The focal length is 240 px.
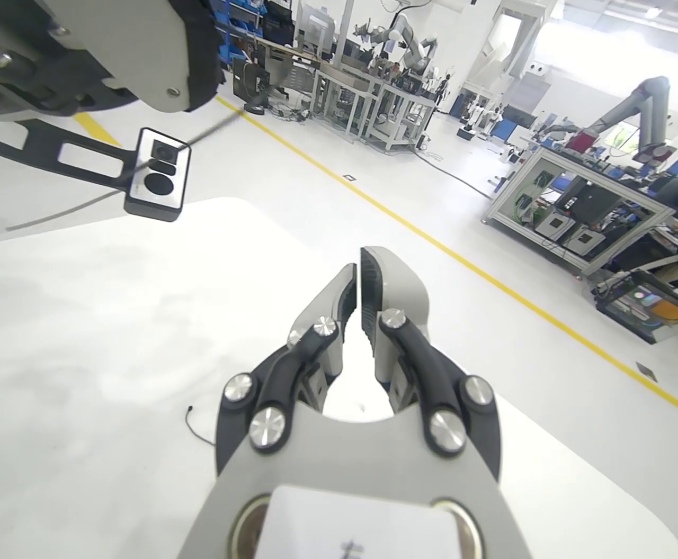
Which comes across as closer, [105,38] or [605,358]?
[105,38]

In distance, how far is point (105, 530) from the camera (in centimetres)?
19.3

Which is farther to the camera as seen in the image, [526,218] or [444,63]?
[444,63]

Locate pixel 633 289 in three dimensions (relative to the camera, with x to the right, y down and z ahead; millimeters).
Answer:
(2378, 246, 2051)

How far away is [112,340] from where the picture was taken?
0.956ft

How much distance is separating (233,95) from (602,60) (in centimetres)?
602.1

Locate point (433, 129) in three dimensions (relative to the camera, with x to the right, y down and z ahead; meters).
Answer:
(1.695, -3.019, 5.375)

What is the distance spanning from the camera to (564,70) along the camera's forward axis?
4.362 metres

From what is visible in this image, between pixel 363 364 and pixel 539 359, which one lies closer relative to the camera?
pixel 363 364

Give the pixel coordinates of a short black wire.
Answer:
[189,408]

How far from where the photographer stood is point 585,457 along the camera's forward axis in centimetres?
114.2

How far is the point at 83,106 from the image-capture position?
4.39 inches

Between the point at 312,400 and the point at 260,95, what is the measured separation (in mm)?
3896

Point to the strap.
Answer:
(215, 129)

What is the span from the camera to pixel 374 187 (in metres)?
2.617

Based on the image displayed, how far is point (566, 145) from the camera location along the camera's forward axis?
8.291 ft

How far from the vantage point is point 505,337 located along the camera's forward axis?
156.4 centimetres

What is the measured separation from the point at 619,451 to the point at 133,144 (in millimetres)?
3534

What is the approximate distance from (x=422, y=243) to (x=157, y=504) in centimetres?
207.0
